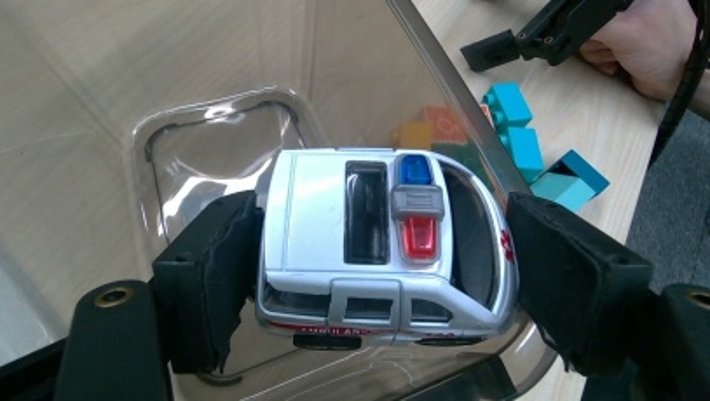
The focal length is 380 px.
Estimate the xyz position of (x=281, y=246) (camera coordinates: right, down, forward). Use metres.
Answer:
(-0.016, 0.010, 0.081)

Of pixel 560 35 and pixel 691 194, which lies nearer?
pixel 560 35

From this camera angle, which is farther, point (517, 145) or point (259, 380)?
point (517, 145)

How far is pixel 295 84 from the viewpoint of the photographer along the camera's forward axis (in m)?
0.290

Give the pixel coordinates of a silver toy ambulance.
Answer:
(384, 246)

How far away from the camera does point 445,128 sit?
0.457ft

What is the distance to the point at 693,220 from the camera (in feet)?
3.683

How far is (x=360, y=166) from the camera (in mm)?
91

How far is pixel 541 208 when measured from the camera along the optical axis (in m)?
0.088

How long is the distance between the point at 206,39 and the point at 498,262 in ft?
0.982

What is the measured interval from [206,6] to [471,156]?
0.290 m

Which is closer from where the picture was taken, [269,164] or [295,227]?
[295,227]

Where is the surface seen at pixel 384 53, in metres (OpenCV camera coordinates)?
(0.013, -0.065, 0.168)

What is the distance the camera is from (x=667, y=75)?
303 mm

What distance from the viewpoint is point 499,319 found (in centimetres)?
8.1

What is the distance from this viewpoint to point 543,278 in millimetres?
82

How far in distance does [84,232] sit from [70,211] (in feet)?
0.059

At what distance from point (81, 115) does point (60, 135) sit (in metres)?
0.019
